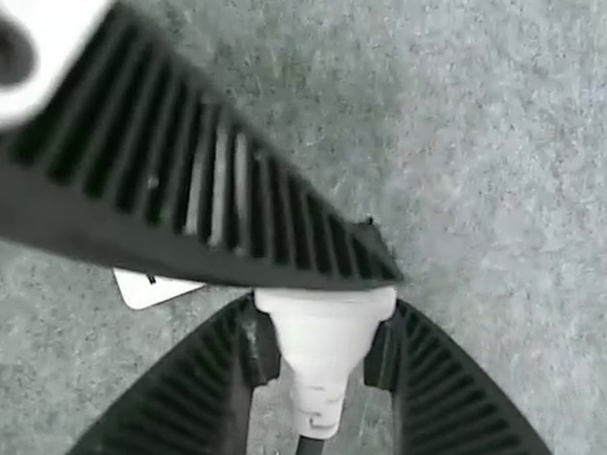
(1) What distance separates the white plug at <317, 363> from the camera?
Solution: approximately 5 in
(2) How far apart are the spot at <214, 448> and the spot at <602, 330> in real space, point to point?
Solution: approximately 9 in
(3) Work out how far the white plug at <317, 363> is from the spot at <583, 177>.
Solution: approximately 7 in
